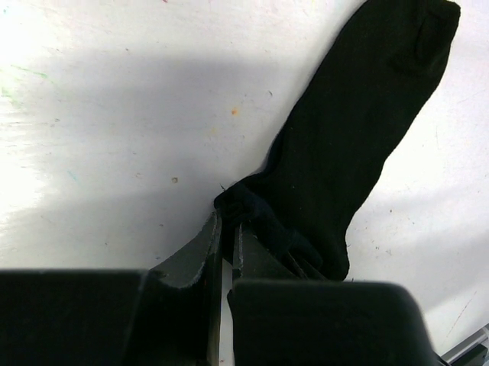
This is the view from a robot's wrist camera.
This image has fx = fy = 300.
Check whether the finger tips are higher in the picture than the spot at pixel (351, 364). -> Yes.
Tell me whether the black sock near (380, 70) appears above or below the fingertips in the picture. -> The black sock near (380, 70) appears above the fingertips in the picture.
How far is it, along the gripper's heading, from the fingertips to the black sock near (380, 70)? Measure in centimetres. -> Something like 8.9 centimetres.
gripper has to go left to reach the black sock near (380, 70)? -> no
